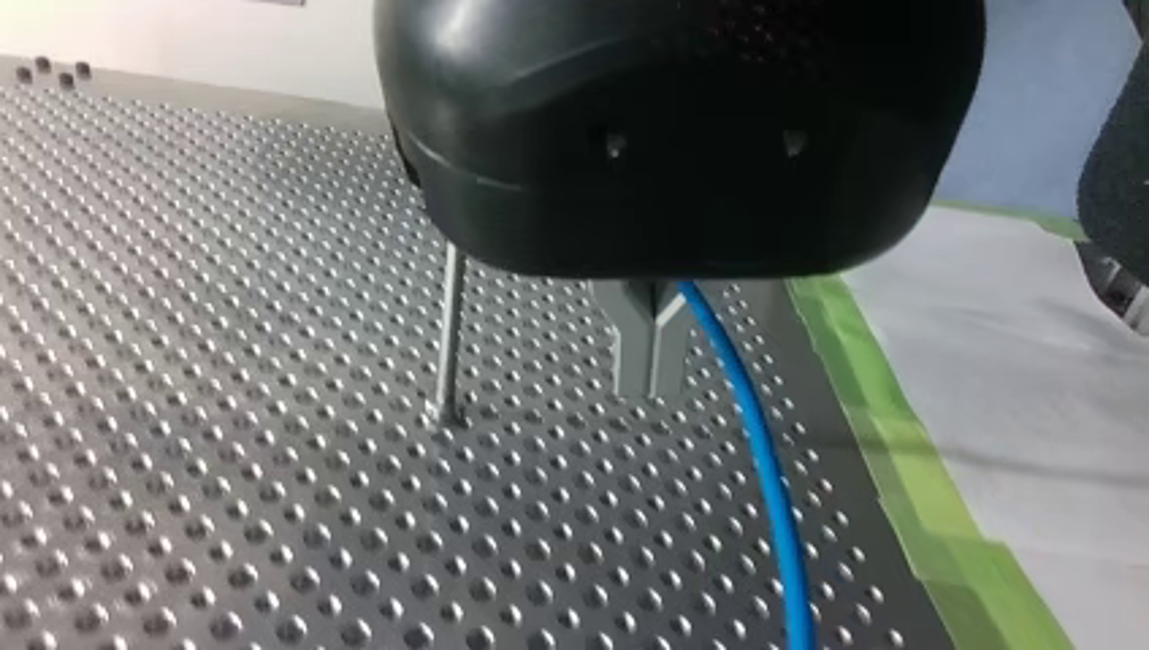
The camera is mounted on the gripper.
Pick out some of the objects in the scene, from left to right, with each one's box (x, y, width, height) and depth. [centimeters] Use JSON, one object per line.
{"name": "thin metal rod", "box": [434, 244, 32, 181], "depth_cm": 36.2}
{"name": "green tape", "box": [789, 276, 281, 374], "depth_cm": 33.3}
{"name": "white paper sheet", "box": [845, 209, 304, 441], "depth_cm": 48.7}
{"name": "green tape", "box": [932, 200, 157, 41], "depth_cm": 75.3}

